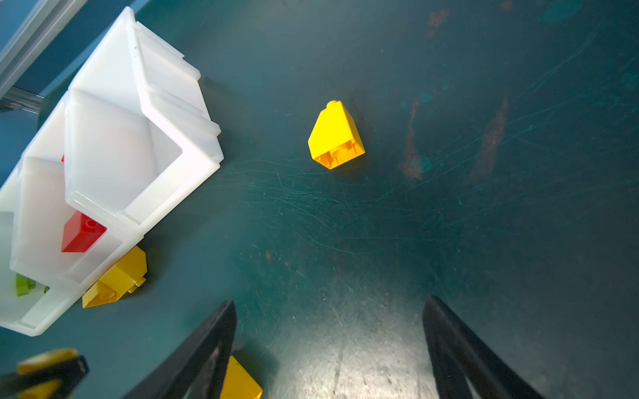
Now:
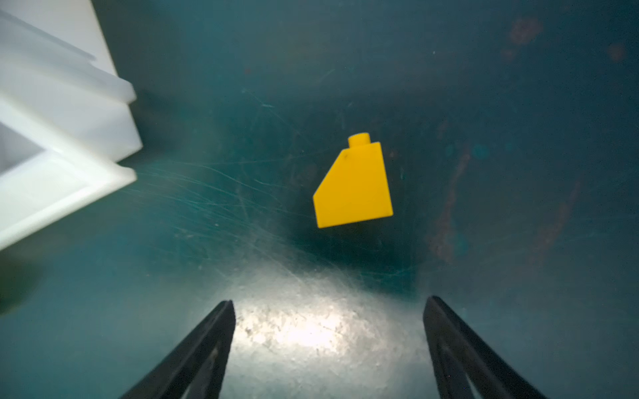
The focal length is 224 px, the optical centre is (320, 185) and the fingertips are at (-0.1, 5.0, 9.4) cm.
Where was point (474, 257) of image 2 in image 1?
[438, 170]
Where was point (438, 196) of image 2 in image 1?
[402, 135]
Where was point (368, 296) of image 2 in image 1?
[365, 220]
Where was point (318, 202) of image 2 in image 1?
[310, 145]
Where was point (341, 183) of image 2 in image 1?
[322, 130]
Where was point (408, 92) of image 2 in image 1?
[369, 78]
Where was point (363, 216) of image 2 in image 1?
[336, 144]
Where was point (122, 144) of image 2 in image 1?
[214, 154]
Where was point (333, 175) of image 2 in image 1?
[317, 126]
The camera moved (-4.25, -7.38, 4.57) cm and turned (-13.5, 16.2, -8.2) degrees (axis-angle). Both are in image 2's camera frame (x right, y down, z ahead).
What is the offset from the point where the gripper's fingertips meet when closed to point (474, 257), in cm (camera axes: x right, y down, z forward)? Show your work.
Match in image 1: (438, 170)
Lens distortion: small
With the camera's turn undone = (438, 170) rotated by (13.5, -16.2, 8.2) degrees = (373, 131)
Parallax in y = 131 - 257 = -126 px
Pixels from centre = 131 - 185 = -54 px
Depth = (focal length * move down - pixels from centre * move ahead) / parallax = (224 * (-7.38) - (-54) * 4.57) / (-126) = (-1653.12 - (-246.78)) / (-126) = -1406.34 / (-126) = 11.2 cm
Right of the camera: about 7.7 cm
Down from the camera: about 3.4 cm
From the fingertips = (right, down, depth) - fingertips = (7.7, 3.4, 11.2) - (-0.1, 5.0, 9.4) = (7.8, -1.6, 1.8) cm
Between the fingers? no
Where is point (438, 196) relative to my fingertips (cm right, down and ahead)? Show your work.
Match in image 1: (402, 135)
Lens distortion: small
With the camera's turn undone = (402, 135) rotated by (13.5, -16.2, 8.2) degrees = (349, 89)
Parallax in y = 89 - 196 = -107 px
Pixels from centre = 89 - 185 = -96 px
Depth = (focal length * move down - pixels from centre * move ahead) / parallax = (224 * (-7.38) - (-96) * 4.57) / (-107) = (-1653.12 - (-438.72)) / (-107) = -1214.4 / (-107) = 11.3 cm
Right of the camera = (x - centre x) * depth / focal length = (438 - 320) * 11.3 / 224 = 6.0 cm
Down from the camera = (y - centre y) * depth / focal length = (196 - 185) * 11.3 / 224 = 0.6 cm
From the fingertips = (right, down, depth) - fingertips = (6.0, 0.6, 11.3) - (-0.1, 5.0, 9.4) = (6.1, -4.4, 1.9) cm
Between the fingers? no
